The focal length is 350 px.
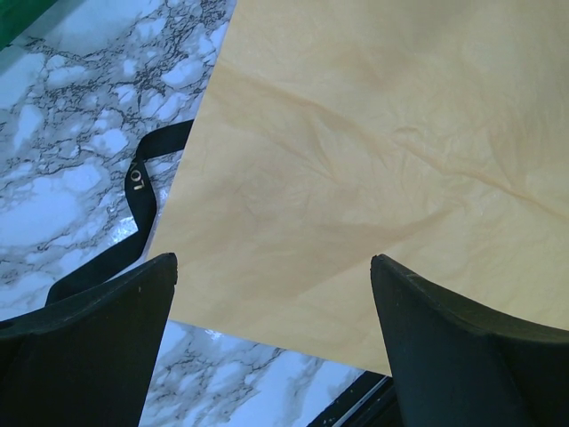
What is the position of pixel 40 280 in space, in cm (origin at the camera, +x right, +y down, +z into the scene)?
(-22.9, 5.8, 32.0)

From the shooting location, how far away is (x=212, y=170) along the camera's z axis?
339 millimetres

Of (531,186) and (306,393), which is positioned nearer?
(306,393)

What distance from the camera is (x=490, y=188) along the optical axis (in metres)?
0.402

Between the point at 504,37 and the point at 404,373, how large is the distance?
42.7 centimetres

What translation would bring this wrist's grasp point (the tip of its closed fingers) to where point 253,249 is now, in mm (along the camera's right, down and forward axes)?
(-27, 14, 207)

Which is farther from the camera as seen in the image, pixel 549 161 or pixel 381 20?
pixel 549 161

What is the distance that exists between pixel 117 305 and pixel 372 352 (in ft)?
1.155

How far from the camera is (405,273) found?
4.61 inches

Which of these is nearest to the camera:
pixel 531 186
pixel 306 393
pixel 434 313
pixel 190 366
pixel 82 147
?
pixel 434 313

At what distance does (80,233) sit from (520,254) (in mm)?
486

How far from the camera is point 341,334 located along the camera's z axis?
1.262 ft

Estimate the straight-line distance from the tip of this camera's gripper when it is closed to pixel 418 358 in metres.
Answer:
0.070

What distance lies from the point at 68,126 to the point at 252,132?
16.8cm

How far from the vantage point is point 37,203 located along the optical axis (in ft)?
1.026

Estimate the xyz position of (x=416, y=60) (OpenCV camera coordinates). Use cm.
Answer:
(13.9, -16.8, 36.9)

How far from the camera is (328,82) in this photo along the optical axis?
354mm

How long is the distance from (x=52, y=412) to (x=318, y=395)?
0.364 metres

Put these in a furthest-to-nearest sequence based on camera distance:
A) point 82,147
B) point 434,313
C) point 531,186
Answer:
point 531,186
point 82,147
point 434,313

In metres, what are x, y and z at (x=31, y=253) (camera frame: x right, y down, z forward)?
(-0.234, 0.033, 0.316)

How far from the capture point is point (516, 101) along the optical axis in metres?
0.398

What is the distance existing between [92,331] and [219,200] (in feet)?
0.859

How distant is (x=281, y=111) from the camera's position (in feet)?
1.139

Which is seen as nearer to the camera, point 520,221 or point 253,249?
point 253,249

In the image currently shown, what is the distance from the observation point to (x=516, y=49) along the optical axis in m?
0.391

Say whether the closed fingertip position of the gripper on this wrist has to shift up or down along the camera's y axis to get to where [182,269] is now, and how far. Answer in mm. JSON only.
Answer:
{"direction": "down", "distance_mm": 32}

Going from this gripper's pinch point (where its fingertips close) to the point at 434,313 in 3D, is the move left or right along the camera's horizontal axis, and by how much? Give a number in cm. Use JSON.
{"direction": "right", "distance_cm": 4.4}
